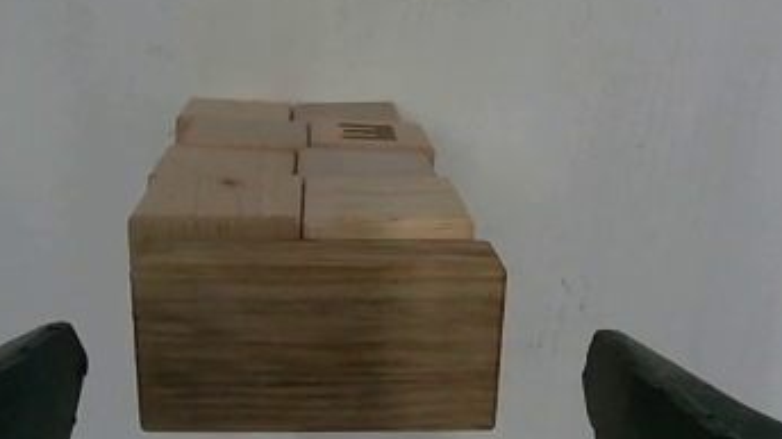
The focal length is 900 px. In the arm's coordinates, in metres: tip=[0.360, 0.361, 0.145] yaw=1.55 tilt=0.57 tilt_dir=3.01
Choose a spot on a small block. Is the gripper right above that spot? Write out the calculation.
Small block: pixel (339, 205)
Going straight down, the gripper lands at: (329, 345)
Gap right in the image ≈ 0.003 m
Gap up in the image ≈ 0.019 m
Image right, in the arm's axes = (cos(yaw), sin(yaw)) = (cos(1.55), sin(1.55)) = (0.021, 1.000)
Image up, in the arm's axes = (-sin(yaw), cos(yaw)) = (-1.000, 0.021)
Move = gap right · image right + gap up · image up = 0.003 · (0.021, 1.000) + 0.019 · (-1.000, 0.021) = (-0.019, 0.003) m
Goal = tip + move = (0.360, 0.361) + (-0.019, 0.003) = (0.341, 0.364) m
Length of the move = √((-0.019)² + 0.003²) = 0.019 m
Lined up (within 0.02 m)? 0.019 < 0.02, so yes
